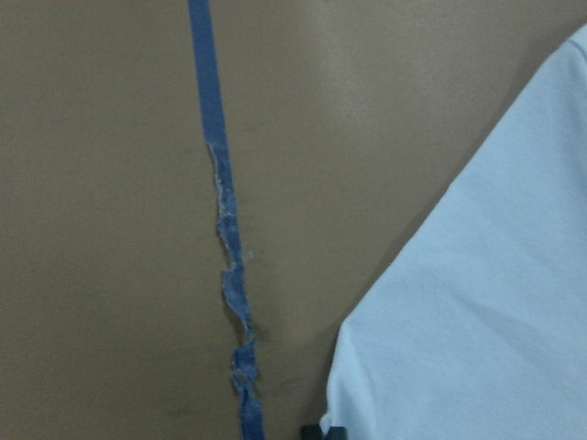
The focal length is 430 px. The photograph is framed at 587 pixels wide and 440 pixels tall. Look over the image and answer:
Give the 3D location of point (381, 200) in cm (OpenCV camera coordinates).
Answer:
(3.9, -1.0, 19.3)

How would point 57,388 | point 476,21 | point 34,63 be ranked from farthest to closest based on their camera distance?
point 476,21 → point 34,63 → point 57,388

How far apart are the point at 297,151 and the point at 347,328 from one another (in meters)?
0.081

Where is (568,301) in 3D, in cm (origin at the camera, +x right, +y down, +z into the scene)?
(12.2, 3.5, 18.9)

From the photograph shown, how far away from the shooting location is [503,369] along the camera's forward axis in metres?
0.180

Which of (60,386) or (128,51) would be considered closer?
(60,386)

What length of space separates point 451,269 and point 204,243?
0.108 meters

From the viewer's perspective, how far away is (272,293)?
179mm

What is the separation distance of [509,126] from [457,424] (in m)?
0.138

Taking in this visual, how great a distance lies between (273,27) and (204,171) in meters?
0.081

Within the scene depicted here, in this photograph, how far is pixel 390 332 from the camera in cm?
17.9

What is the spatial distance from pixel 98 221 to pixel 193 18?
10.6 centimetres

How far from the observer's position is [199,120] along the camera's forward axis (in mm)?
193

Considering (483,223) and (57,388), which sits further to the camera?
(483,223)

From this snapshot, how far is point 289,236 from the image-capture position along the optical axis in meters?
0.185

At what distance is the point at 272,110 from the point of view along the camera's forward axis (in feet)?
0.648

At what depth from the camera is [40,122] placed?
18.6 cm

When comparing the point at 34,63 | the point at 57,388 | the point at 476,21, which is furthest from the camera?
the point at 476,21

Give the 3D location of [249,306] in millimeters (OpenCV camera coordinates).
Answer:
(-19, 35, 177)

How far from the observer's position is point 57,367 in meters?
0.165

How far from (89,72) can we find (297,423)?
0.177 m

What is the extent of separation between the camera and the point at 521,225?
0.196m
